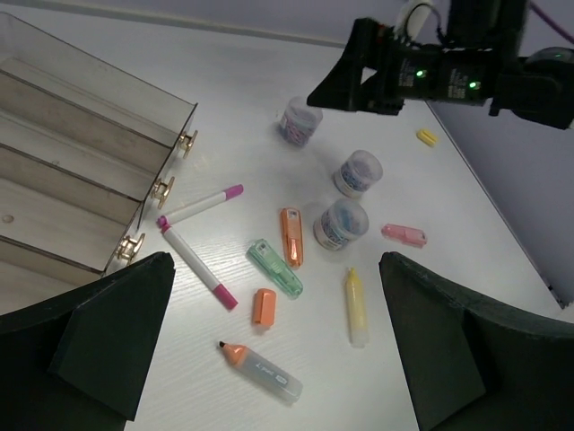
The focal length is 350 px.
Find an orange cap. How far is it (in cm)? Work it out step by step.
Position in the image: (265, 298)
Endpoints: (262, 326), (266, 289)
Size in pixels = sqrt((266 - 262)^2 + (326 - 289)^2) = 37 px
True size ≈ 4.2 cm
Distance from the camera = focal length * true size / size in pixels = 350 * 4.2 / 37 = 39.7 cm
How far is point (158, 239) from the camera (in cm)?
39.6
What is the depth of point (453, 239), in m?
0.640
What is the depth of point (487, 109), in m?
0.800
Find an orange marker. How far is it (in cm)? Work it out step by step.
Position in the image: (254, 365)
Endpoints: (219, 343), (299, 395)
Size in pixels = sqrt((299 - 219)^2 + (395 - 343)^2) = 95 px
True size ≈ 10.5 cm
Distance from the camera = focal length * true size / size in pixels = 350 * 10.5 / 95 = 38.7 cm
